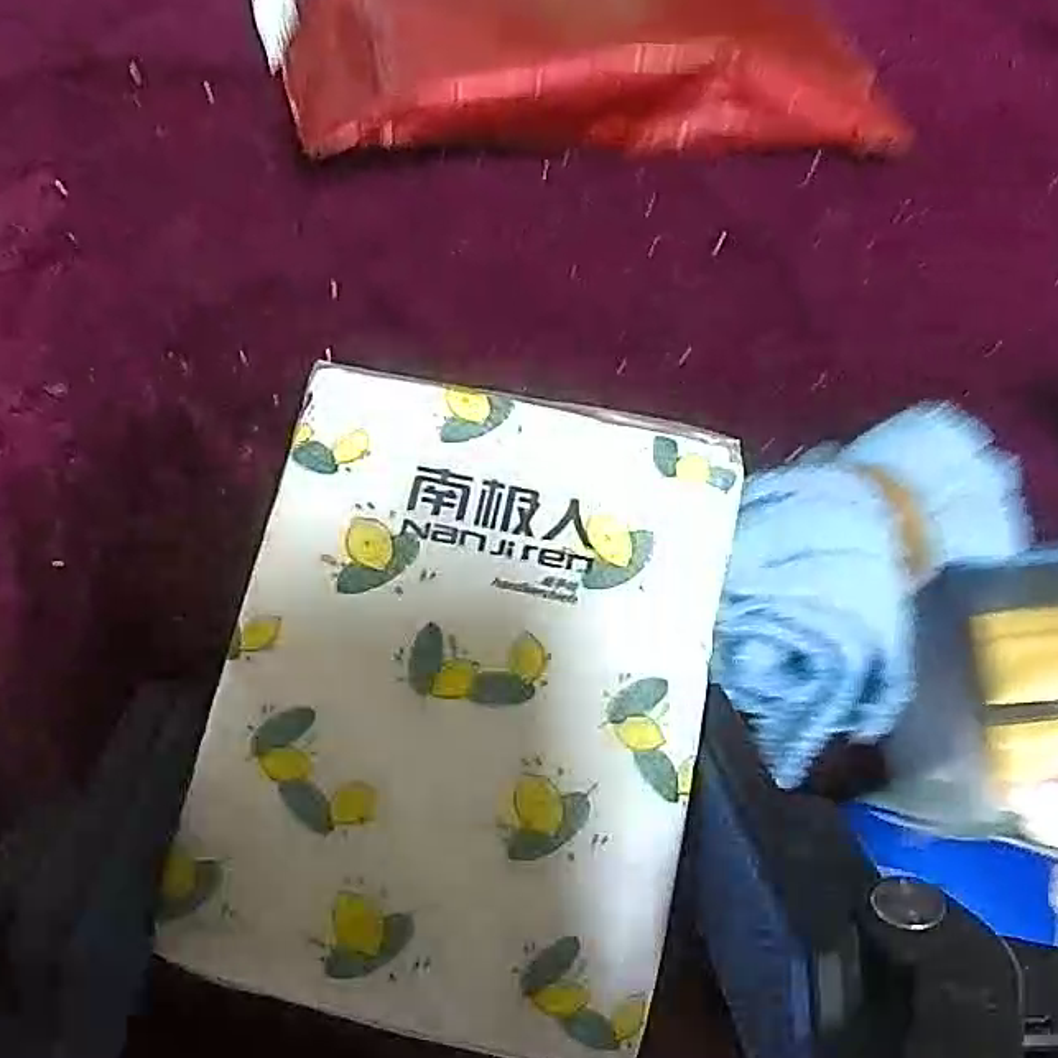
Judging by the image, how wide do you think the lemon-print tissue pack located at (438, 793) is? Use a full sentence.
The true width of the lemon-print tissue pack located at (438, 793) is 5.2 cm.
